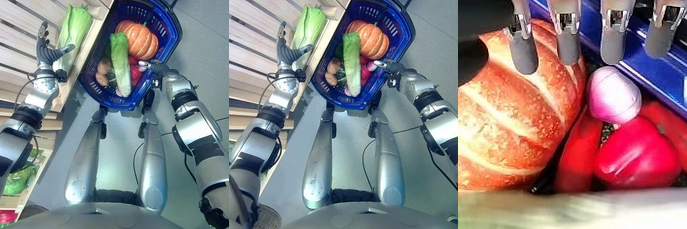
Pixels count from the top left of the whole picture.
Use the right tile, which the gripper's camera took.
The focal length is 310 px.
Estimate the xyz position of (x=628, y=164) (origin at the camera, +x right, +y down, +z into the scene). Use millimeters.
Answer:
(53, 47, 285)

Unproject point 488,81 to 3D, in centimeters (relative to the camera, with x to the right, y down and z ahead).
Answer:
(-6.4, -2.5, 24.1)

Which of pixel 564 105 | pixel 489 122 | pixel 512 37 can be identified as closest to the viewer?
pixel 512 37

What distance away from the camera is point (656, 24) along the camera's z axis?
14.4 centimetres

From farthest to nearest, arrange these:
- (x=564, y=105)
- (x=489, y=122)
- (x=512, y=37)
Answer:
(x=564, y=105), (x=489, y=122), (x=512, y=37)

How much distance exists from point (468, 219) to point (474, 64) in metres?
0.182

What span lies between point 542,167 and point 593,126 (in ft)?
0.225

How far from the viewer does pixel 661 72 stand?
17.7 centimetres

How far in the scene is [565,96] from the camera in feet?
0.891

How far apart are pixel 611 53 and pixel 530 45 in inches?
1.91

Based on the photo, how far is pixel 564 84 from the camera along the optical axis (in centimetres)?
27.0

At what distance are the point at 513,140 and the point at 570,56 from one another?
92 millimetres

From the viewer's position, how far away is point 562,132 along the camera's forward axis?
0.282 metres

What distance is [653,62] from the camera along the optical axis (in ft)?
0.579

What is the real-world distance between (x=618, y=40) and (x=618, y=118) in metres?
0.144

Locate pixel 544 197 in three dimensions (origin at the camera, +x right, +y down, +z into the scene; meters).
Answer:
(-0.022, 0.065, 0.238)

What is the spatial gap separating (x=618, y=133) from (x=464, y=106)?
14.3 centimetres

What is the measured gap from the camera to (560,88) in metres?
0.267

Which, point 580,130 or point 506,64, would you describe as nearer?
point 506,64

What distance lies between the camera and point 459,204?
23.0cm

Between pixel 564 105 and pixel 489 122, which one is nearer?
pixel 489 122

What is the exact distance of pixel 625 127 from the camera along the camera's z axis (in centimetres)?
29.9
